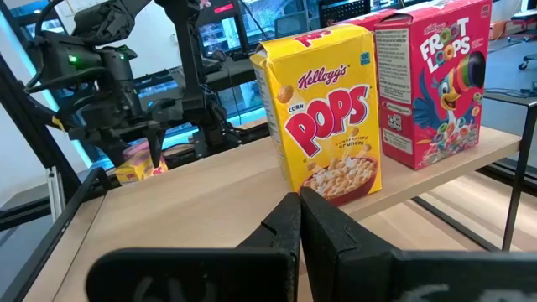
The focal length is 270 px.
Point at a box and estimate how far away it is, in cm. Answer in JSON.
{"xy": [314, 66], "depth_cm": 17.0}
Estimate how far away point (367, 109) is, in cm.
19.1
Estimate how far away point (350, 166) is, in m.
0.204
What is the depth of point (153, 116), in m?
0.470
